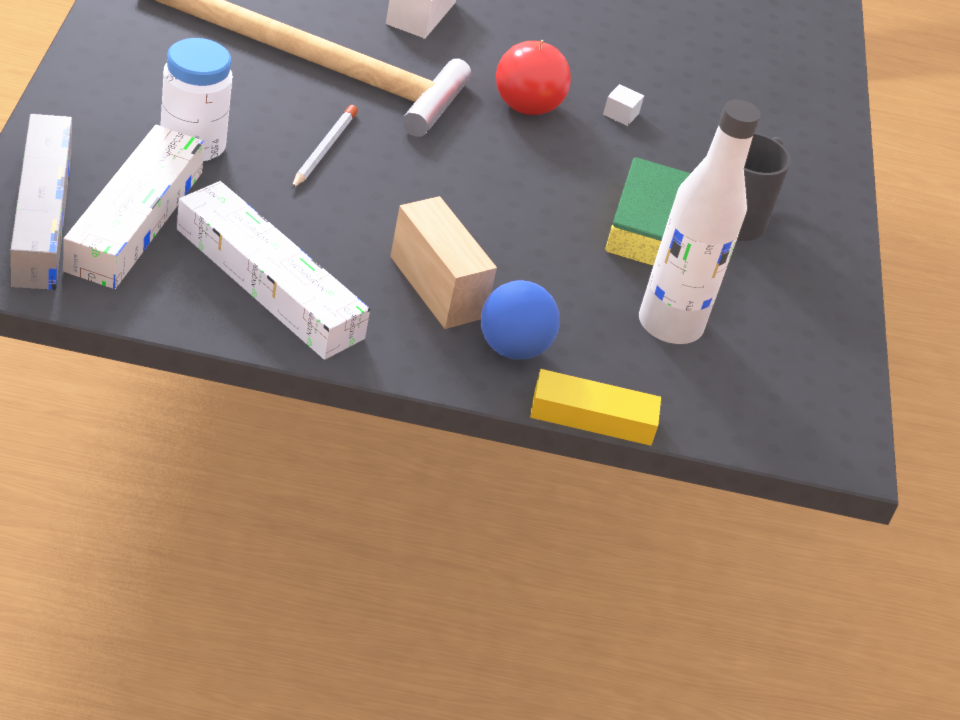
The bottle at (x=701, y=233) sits 4.8 feet from the camera.
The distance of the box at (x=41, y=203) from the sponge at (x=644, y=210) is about 1.8 feet.
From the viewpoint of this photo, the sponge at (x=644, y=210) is 5.3 feet away.
